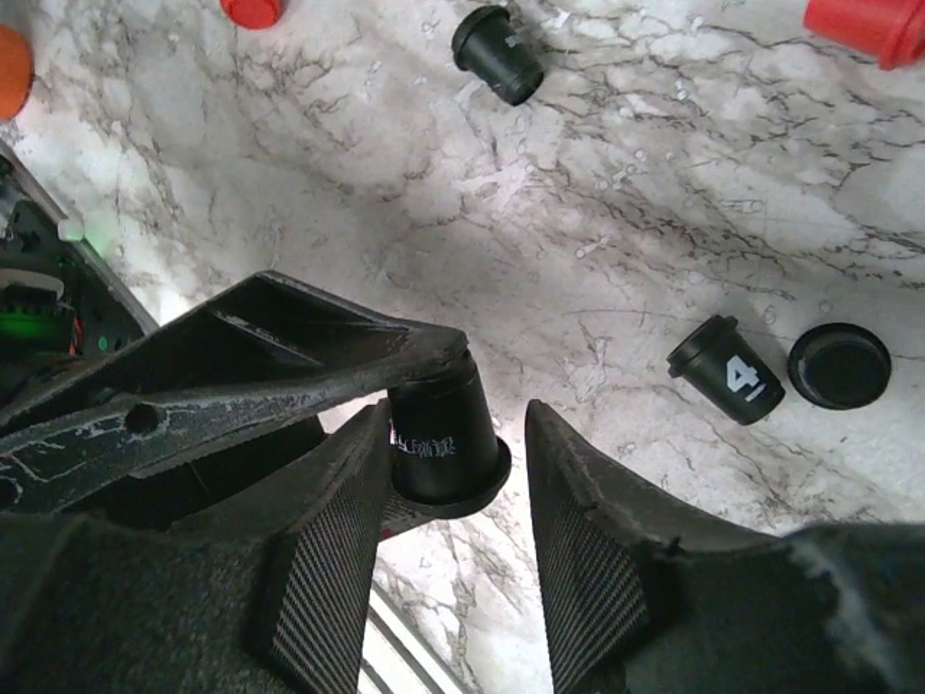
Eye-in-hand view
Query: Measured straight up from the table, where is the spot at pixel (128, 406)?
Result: around 20.3 centimeters
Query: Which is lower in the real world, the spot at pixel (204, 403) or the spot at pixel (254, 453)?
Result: the spot at pixel (254, 453)
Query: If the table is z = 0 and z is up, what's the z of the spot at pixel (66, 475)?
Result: around 21.2 centimeters
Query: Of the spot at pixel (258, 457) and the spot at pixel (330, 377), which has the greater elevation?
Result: the spot at pixel (330, 377)
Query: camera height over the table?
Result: around 28.9 centimeters
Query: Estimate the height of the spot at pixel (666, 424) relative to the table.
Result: around 0.0 centimeters
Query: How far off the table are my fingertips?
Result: around 15.7 centimeters
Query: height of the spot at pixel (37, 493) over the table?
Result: around 21.6 centimeters
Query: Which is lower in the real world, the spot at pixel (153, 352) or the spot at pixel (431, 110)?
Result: the spot at pixel (431, 110)
